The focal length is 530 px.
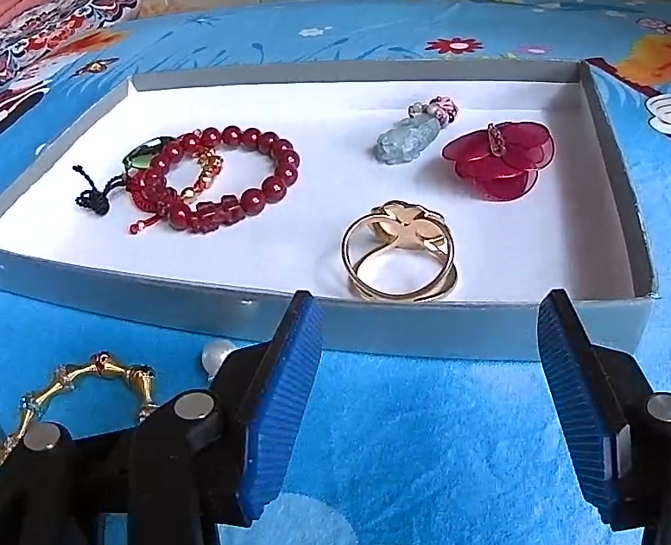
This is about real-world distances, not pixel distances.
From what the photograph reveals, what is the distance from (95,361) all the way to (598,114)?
240mm

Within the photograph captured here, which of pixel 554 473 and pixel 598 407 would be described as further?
pixel 554 473

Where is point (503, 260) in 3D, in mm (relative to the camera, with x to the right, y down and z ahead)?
(65, -4, 199)

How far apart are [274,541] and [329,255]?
4.59 inches

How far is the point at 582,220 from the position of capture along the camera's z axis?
203mm

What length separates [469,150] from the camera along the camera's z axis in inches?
8.57

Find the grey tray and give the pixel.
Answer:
(288, 309)

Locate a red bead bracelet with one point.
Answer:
(231,171)

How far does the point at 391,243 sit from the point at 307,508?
0.10 m

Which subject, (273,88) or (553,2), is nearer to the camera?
(273,88)

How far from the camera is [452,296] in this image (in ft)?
0.63

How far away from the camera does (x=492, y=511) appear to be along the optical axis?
0.14 metres

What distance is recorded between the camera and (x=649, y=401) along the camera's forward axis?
68mm

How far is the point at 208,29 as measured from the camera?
1.492 ft

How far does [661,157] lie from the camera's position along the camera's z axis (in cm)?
22.8

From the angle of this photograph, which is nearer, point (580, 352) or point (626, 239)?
point (580, 352)

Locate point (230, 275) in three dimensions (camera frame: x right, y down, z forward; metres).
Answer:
(-0.044, 0.002, 0.219)

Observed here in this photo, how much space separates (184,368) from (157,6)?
3.290ft

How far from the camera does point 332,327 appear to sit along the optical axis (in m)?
0.17
